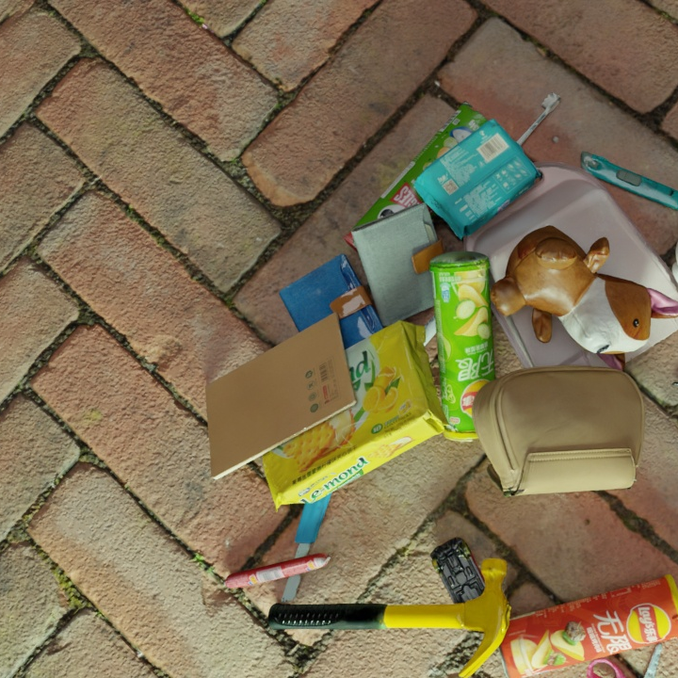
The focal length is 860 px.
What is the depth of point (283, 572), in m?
1.05
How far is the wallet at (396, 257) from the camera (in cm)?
106.7
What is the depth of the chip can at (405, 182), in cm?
110.7
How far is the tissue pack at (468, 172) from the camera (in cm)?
105.2
